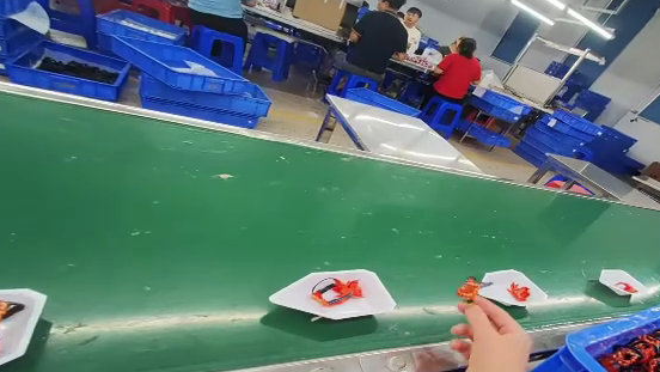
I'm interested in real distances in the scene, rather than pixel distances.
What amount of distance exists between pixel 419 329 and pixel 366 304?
0.247 ft

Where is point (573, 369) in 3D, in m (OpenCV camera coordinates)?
(0.219, 0.219, 0.275)

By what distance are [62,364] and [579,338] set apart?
1.431 feet

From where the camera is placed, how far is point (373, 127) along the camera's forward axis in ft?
13.578

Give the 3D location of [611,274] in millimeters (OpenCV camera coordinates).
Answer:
(572, 233, 639)

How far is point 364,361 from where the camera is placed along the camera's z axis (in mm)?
347

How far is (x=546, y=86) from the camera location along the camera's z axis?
538.3 cm

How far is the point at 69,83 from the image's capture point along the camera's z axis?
254.9cm

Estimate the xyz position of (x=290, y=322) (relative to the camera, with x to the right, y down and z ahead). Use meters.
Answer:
(-0.042, 0.190, 0.389)

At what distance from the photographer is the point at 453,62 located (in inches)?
154.35

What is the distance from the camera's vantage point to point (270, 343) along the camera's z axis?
0.355m

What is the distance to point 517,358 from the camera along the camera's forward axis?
0.925 ft

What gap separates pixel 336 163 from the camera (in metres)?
0.803

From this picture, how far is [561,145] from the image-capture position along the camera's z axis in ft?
13.495
